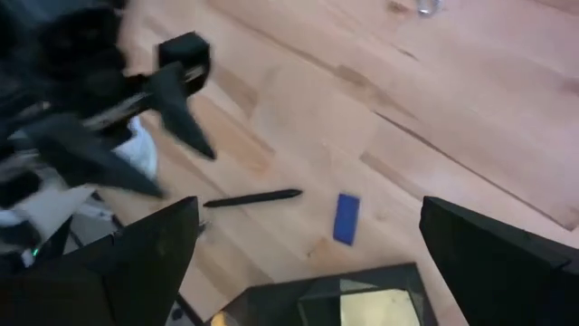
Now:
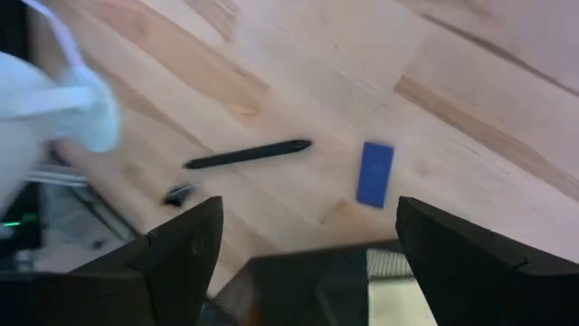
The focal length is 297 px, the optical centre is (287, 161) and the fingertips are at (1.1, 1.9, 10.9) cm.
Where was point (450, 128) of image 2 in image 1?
[397, 187]
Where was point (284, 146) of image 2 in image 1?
[281, 193]
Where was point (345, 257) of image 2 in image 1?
[323, 281]
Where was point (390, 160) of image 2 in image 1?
[357, 208]
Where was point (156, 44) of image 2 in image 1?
[197, 116]
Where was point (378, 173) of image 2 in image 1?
[348, 217]
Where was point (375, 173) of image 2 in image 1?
[347, 217]
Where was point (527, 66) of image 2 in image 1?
[440, 151]
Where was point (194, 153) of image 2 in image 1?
[212, 196]
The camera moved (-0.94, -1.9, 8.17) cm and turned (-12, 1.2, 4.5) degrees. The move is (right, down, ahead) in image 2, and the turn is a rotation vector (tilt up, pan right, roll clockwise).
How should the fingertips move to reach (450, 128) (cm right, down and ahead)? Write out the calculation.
Match in image 1: (397, 187)
Lens distortion: small
Corrected for the turn = (397, 187) rotated by (12, -1.2, -4.5) degrees = (390, 116)
Disparity in x = 390 - 450 = -60 px
Pixels from centre = 390 - 287 = 103 px
Depth = (focal length * move right - pixels from centre * move ahead) / disparity = (297 * (-0.94) - 103 * 8.17) / (-60) = (-279.18 - 841.51) / (-60) = -1120.69 / (-60) = 18.7 cm
Right of the camera = (x - centre x) * depth / focal length = (450 - 287) * 18.7 / 297 = 10.3 cm
Down from the camera = (y - centre y) * depth / focal length = (128 - 161) * 18.7 / 297 = -2.1 cm
Offset = (right, down, depth) - fingertips = (10.3, -2.1, 18.7) - (1.1, 1.9, 10.9) = (9.2, -4.0, 7.8) cm
Is that point where the fingertips would close? no
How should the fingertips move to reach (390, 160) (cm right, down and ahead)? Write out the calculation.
Match in image 1: (357, 208)
Lens distortion: small
Corrected for the turn = (357, 208) rotated by (12, -1.2, -4.5) degrees = (351, 140)
Disparity in x = 351 - 390 = -39 px
Pixels from centre = 351 - 287 = 64 px
Depth = (focal length * move right - pixels from centre * move ahead) / disparity = (297 * (-0.94) - 64 * 8.17) / (-39) = (-279.18 - 522.88) / (-39) = -802.06 / (-39) = 20.6 cm
Right of the camera = (x - centre x) * depth / focal length = (390 - 287) * 20.6 / 297 = 7.1 cm
Down from the camera = (y - centre y) * depth / focal length = (160 - 161) * 20.6 / 297 = -0.1 cm
Offset = (right, down, depth) - fingertips = (7.1, -0.1, 20.6) - (1.1, 1.9, 10.9) = (6.0, -2.0, 9.7) cm
Is that point where the fingertips would close? no
